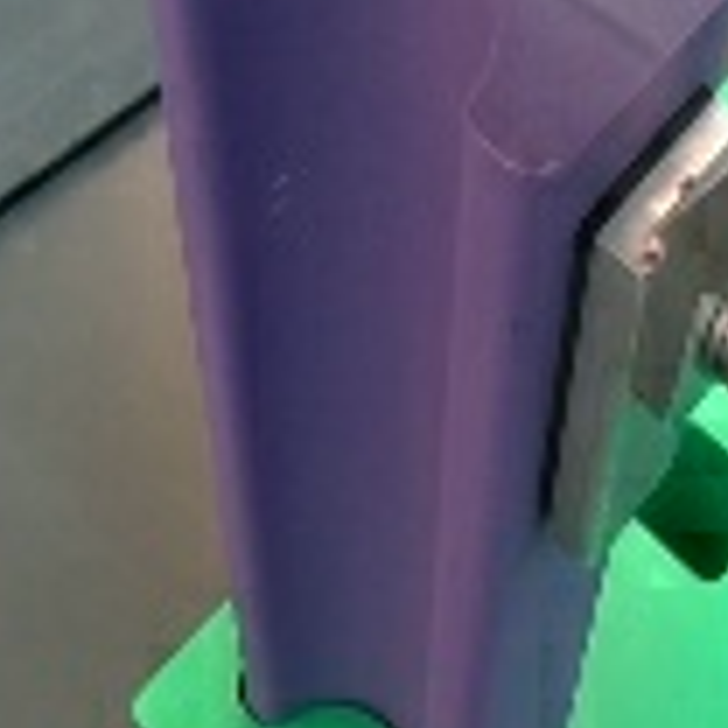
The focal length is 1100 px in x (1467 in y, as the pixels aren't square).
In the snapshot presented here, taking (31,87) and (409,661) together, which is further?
(31,87)

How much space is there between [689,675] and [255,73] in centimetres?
13.8

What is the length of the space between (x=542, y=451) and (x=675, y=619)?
0.112 m

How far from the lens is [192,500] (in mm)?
310

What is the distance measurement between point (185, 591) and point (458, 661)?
15.8cm

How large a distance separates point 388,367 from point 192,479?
165 millimetres

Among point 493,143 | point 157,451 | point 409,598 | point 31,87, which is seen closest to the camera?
point 493,143

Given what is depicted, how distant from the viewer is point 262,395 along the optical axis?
0.168 metres

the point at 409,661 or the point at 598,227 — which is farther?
the point at 409,661

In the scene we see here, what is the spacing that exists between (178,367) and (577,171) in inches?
9.60

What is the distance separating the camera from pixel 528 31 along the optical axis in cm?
11.1

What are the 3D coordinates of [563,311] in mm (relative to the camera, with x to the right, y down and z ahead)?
(21, -4, 116)

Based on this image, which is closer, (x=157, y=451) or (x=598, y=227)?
(x=598, y=227)

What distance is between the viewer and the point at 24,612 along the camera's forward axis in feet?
0.955

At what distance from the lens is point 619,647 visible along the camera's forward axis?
0.736 ft

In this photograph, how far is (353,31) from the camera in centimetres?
13.2

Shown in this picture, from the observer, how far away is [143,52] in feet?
1.300

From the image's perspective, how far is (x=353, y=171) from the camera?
143 millimetres

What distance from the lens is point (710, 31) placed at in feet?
0.369

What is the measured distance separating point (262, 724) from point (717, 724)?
0.300ft

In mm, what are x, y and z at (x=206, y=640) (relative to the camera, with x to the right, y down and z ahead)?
(-33, 44, 227)

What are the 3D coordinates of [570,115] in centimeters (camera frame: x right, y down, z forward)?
(1.9, -1.7, 10.6)

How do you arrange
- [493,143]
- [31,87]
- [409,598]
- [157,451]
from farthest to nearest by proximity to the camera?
[31,87]
[157,451]
[409,598]
[493,143]
